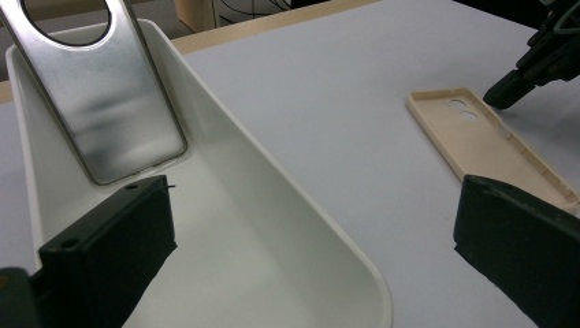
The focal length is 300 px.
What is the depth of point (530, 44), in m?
0.300
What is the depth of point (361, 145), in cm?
28.9
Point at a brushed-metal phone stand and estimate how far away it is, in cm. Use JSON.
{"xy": [103, 88], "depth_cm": 22.6}
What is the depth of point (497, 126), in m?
0.316
